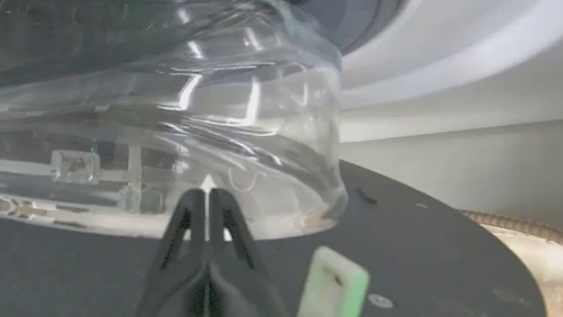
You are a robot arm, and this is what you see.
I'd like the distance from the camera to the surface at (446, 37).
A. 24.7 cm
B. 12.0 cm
A
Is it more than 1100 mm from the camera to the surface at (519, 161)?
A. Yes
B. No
B
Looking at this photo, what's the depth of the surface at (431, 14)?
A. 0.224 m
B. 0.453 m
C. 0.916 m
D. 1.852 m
A
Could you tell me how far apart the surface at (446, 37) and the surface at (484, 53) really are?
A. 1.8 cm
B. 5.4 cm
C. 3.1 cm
C
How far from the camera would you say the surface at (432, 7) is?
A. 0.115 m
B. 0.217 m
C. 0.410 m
B
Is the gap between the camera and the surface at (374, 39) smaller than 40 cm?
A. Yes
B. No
A
